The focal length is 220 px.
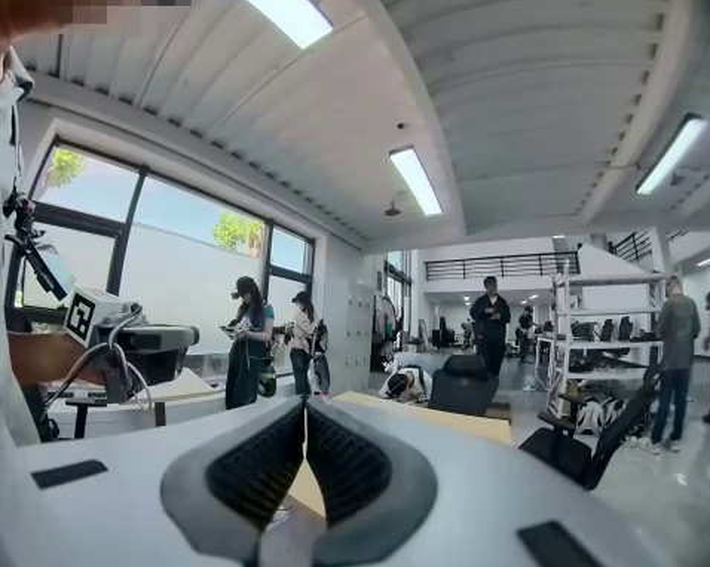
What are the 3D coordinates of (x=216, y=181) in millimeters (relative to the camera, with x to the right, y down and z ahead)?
(-1372, -1062, 1891)

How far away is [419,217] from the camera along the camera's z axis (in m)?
3.479

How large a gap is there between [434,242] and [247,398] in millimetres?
3567

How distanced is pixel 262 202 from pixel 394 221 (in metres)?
2.169

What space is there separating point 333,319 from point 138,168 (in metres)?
2.993

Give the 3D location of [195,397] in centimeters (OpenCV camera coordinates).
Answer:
(-97.2, 73.1, 109.3)

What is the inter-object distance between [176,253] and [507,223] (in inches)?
178.18

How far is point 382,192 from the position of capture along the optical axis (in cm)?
280.9

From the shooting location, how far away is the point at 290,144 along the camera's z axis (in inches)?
75.08

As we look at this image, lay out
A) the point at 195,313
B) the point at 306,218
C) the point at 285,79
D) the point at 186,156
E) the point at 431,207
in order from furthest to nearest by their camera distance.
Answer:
the point at 306,218
the point at 431,207
the point at 195,313
the point at 186,156
the point at 285,79

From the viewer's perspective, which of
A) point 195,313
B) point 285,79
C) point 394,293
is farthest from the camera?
point 394,293

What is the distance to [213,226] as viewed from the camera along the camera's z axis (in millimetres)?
2168

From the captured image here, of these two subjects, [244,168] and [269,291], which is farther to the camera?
[269,291]

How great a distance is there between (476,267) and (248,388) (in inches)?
224.81

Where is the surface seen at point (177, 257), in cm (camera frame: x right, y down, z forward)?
(-176.5, -27.4, 181.5)

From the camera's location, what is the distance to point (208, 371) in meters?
2.066

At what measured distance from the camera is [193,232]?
196.9 cm

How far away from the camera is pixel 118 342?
0.545ft

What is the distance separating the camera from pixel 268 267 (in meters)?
2.780

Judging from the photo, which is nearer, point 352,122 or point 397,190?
point 352,122

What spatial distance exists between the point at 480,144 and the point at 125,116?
3131 millimetres

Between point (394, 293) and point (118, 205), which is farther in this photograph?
point (394, 293)

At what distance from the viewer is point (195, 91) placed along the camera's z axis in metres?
1.121
